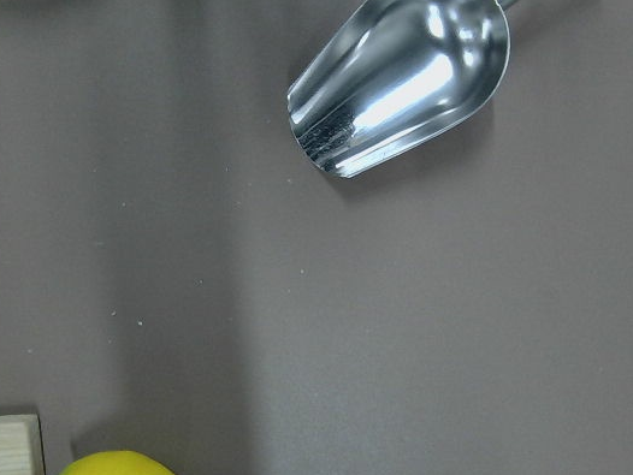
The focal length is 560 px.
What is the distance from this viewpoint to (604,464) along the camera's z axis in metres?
0.38

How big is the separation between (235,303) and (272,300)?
2.6 cm

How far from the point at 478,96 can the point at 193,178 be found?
7.72 inches

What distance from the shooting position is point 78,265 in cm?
38.9

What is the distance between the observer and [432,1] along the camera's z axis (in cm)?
34.6

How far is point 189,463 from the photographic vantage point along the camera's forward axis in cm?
39.0

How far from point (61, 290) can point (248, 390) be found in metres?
0.15

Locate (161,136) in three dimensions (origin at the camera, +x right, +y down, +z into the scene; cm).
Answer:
(-10.6, -6.9, 38.6)

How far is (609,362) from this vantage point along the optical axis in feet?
1.25

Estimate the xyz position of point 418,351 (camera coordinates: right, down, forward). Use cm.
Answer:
(7.1, 8.0, 38.5)

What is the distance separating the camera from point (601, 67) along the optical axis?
0.38 meters

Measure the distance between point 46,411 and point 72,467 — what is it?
0.173ft

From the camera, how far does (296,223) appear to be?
15.15 inches

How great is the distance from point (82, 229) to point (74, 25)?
0.14 meters

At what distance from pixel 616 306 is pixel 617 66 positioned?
6.50 inches

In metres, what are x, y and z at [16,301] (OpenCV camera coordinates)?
(-0.208, 0.044, 0.390)

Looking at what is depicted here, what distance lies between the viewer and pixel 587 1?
1.240 ft

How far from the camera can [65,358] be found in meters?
0.39
